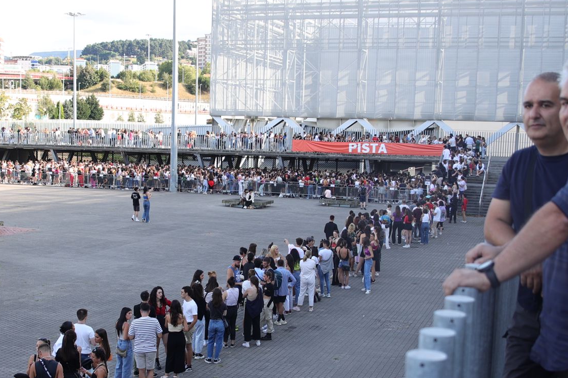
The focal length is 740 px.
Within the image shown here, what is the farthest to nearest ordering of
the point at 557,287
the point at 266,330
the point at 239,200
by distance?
1. the point at 239,200
2. the point at 266,330
3. the point at 557,287

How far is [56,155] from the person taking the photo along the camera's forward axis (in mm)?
57812

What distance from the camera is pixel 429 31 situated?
55.9m

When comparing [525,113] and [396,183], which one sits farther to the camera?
[396,183]

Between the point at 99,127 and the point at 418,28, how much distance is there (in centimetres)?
2834

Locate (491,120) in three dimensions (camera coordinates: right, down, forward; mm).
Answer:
(14773, -4839, 55124)

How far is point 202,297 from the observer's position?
1308cm

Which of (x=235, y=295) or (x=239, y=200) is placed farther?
(x=239, y=200)

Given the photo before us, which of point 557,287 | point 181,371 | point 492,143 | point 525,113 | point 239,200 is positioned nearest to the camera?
point 557,287

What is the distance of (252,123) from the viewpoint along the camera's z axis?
60.2 m

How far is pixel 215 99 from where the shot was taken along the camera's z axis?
59.6 meters

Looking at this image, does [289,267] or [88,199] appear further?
[88,199]

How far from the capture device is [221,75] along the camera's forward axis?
59532mm

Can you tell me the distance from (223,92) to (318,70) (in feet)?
25.6

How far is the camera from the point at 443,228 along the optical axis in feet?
103

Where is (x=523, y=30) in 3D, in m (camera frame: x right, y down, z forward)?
(16.59, -10.93, 54.47)

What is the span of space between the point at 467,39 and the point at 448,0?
316 centimetres

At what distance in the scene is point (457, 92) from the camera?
5564 cm

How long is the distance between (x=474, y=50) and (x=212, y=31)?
1964 centimetres

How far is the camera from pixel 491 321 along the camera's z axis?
3.31 metres

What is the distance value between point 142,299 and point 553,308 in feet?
30.7

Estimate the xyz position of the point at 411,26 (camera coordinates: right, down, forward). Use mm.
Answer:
(9205, -11751, 56275)

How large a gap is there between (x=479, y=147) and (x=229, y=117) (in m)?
21.9
